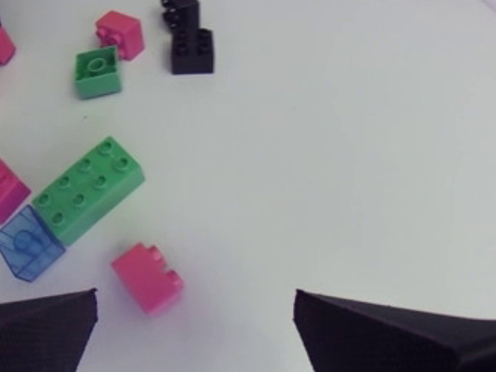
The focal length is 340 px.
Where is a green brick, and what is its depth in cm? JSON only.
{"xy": [85, 192], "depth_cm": 18.5}
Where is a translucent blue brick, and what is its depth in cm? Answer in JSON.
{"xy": [29, 249], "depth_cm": 17.3}
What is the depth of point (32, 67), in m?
0.248
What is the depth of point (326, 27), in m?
0.263
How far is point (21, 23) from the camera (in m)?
0.273
